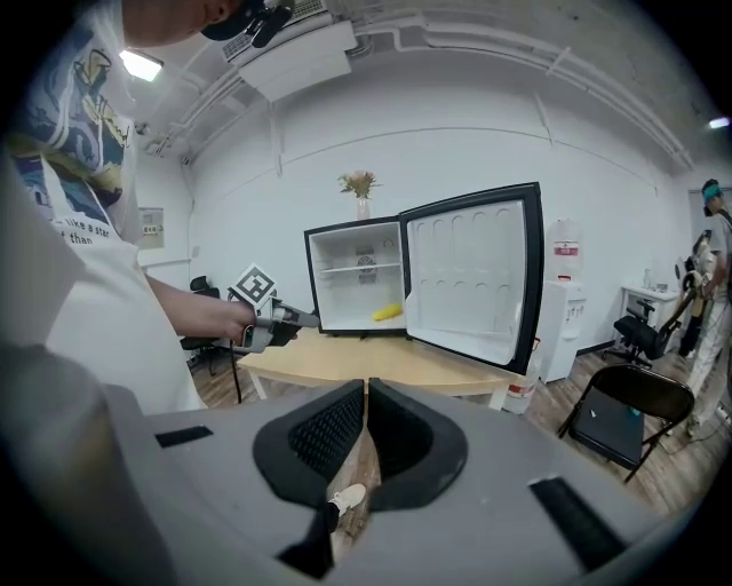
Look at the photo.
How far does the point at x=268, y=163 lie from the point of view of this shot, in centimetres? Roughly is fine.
Maybe 134 centimetres.
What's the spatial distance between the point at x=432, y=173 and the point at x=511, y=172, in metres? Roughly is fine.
My estimate is 0.67 metres.
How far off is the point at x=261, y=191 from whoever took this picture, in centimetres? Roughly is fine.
It's roughly 141 centimetres from the lens.
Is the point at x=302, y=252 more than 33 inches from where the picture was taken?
yes
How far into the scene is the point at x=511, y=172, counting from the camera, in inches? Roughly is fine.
Close to 38 inches.
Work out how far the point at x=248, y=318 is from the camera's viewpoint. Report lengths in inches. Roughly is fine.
Roughly 11 inches.
